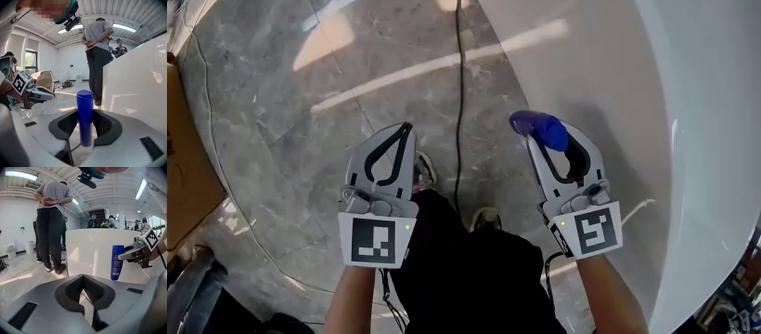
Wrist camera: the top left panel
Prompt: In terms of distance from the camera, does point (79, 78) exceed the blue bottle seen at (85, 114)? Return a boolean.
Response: True

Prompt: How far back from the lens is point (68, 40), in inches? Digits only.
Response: 94.9

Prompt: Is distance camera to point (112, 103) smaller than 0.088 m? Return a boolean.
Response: False

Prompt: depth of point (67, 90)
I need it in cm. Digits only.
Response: 151.1

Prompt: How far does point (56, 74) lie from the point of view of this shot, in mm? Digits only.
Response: 3231

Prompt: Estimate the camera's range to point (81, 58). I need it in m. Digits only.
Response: 2.891

